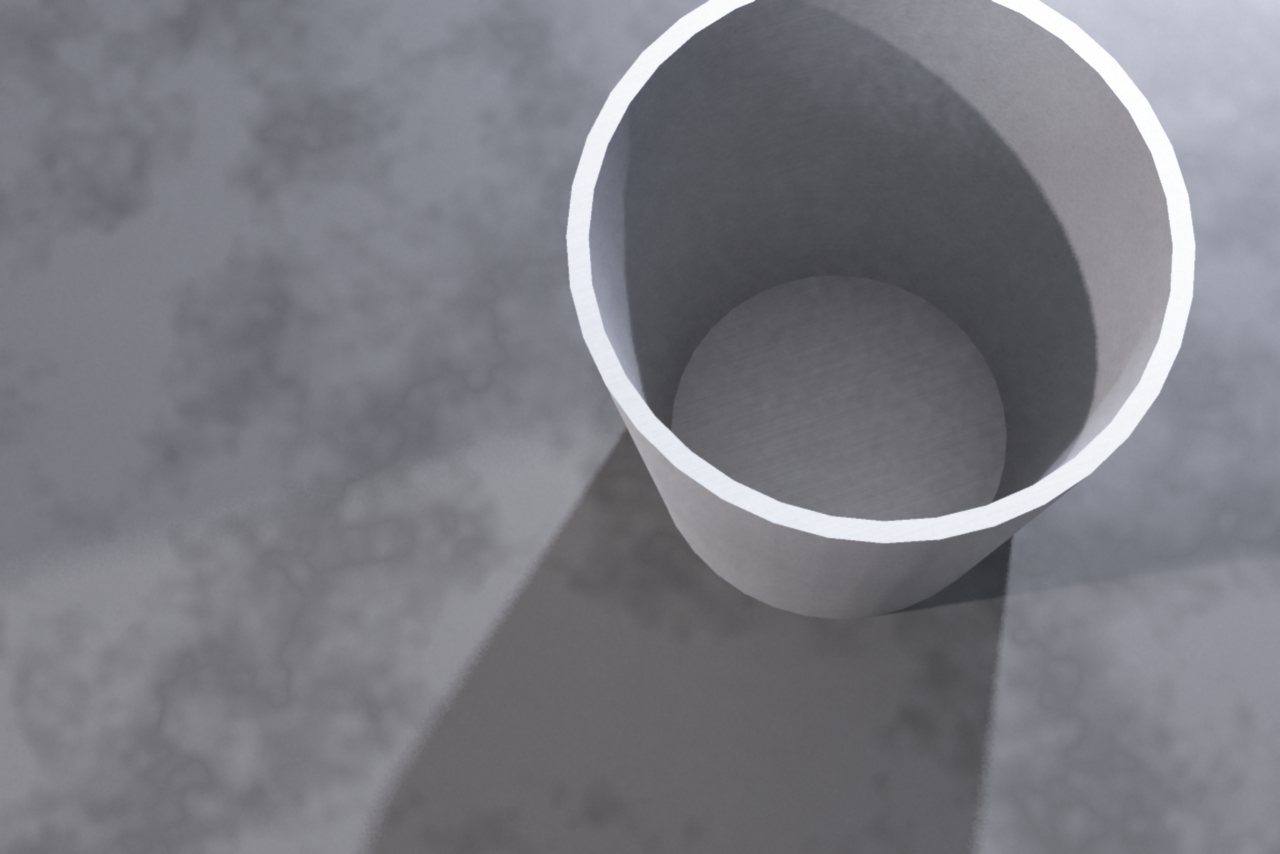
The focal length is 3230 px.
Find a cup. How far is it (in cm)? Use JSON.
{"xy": [875, 282], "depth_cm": 53.3}
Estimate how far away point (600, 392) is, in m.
0.53
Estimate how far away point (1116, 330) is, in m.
0.47
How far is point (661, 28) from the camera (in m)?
0.55
